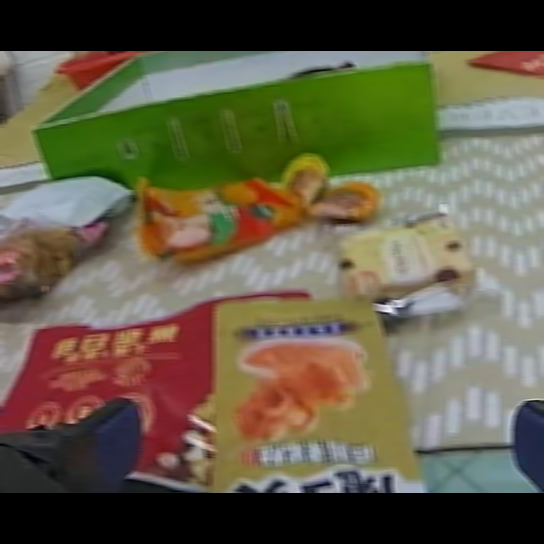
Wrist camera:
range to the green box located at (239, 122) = 38.5 cm
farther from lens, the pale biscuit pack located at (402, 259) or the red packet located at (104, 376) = the pale biscuit pack
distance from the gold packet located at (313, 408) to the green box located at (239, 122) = 23.9 cm
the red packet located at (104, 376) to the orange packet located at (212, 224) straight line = 12.9 cm
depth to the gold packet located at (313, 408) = 19.4 cm
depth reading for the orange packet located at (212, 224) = 33.1 cm
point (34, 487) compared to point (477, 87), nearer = point (34, 487)
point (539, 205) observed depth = 30.9 cm
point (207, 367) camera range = 21.9 cm
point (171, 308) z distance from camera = 30.4 cm
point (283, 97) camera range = 37.0 cm
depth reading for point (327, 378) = 20.5 cm
